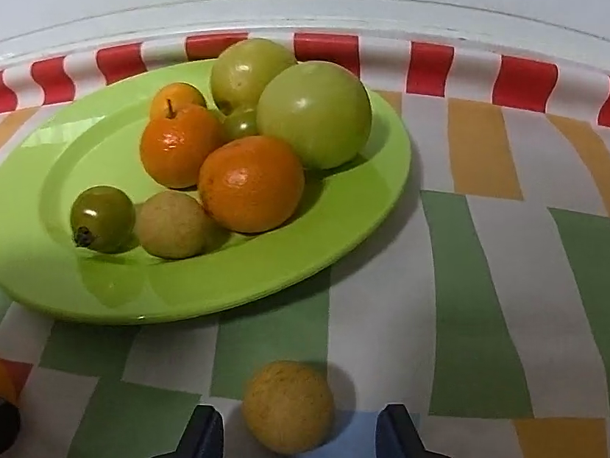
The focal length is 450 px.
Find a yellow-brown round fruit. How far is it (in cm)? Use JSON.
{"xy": [286, 395], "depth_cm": 11.8}
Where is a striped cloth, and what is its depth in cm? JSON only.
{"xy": [572, 318], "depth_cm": 15.4}
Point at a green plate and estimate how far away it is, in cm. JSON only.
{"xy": [86, 146], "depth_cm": 23.4}
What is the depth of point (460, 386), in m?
0.14
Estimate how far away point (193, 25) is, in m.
0.27
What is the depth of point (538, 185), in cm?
21.0
